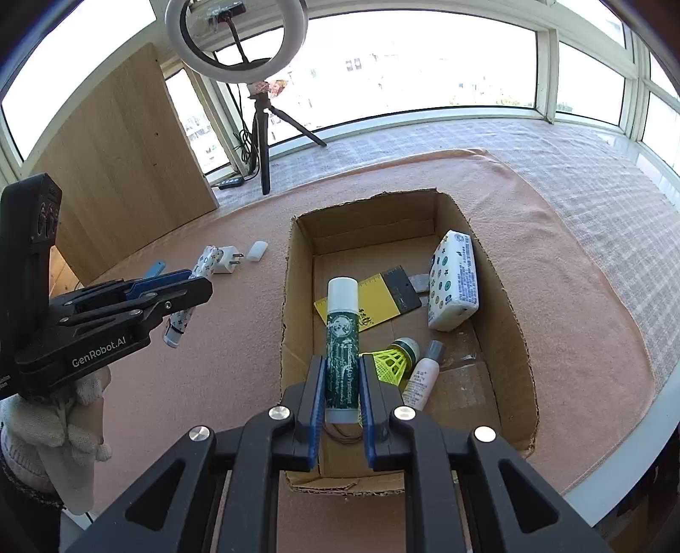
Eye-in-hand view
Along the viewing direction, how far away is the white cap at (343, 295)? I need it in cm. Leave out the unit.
12.9

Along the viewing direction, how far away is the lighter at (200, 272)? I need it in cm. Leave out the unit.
17.1

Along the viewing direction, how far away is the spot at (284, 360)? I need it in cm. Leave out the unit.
18.5

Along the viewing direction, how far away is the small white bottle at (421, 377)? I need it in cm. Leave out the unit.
18.7

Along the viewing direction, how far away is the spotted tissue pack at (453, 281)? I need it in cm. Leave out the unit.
19.1

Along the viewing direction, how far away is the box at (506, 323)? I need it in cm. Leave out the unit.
17.0

